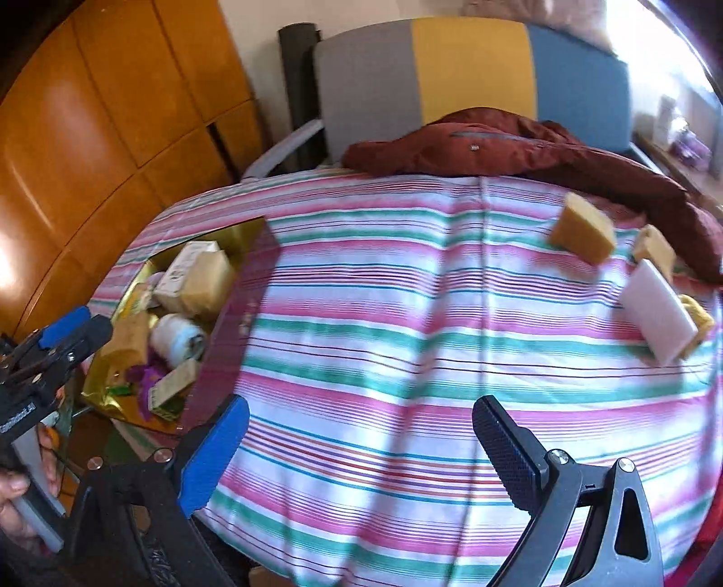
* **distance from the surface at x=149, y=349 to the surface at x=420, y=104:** 0.949 m.
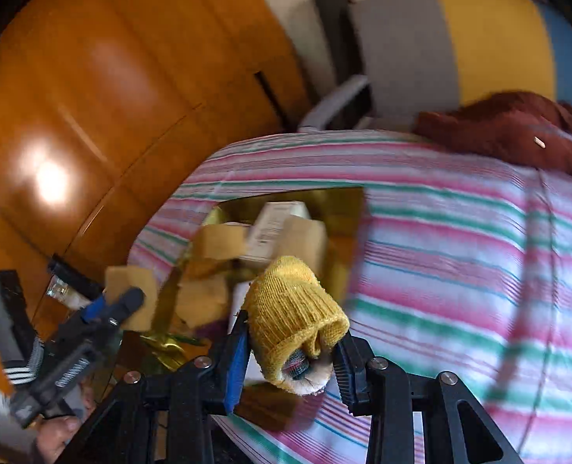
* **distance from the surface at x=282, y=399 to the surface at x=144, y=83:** 1.005 m.
